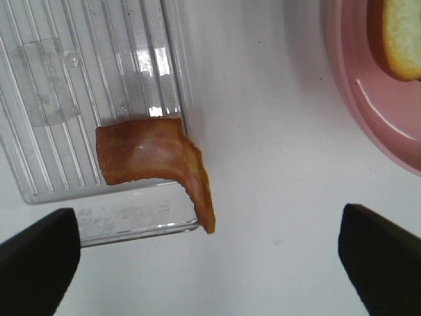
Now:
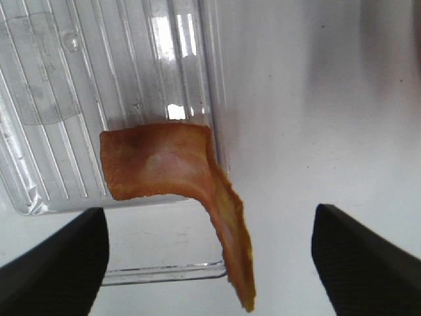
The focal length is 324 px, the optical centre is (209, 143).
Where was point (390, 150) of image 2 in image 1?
[320, 133]
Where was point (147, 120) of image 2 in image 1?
[132, 117]
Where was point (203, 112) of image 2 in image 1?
[176, 111]
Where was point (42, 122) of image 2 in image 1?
[48, 123]
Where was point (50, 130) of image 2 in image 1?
[55, 129]
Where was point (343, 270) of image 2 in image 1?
on the gripper
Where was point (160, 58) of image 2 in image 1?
[141, 69]
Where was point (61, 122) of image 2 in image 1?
[64, 122]
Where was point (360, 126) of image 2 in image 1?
[295, 115]
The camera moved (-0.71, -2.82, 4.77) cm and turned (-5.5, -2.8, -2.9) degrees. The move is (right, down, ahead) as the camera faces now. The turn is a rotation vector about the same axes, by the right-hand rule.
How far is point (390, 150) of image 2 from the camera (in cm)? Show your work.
Match in image 1: (320, 133)
Lens distortion: small
Without the rotation = (320, 133) rotated by (5.5, 2.8, 2.9) degrees = (340, 107)
Parallax in x = 340 − 390 = -50 px
Pixels from centre = 340 − 209 = 131 px
Depth = (focal length × move right − pixels from centre × move ahead) / parallax = (324 × (-0.71) − 131 × 4.77) / (-50) = (-230.04 − 624.87) / (-50) = -854.91 / (-50) = 17.1 cm
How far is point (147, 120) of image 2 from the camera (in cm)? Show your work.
Match in image 1: (132, 117)
Lens distortion: small
Without the rotation = (132, 117) rotated by (5.5, 2.8, 2.9) degrees = (150, 82)
Parallax in y = 82 − 120 = -38 px
Pixels from centre = 82 − 143 = -61 px
Depth = (focal length × move down − pixels from centre × move ahead) / parallax = (324 × (-2.82) − (-61) × 4.77) / (-38) = (-913.68 − (-290.97)) / (-38) = -622.71 / (-38) = 16.4 cm
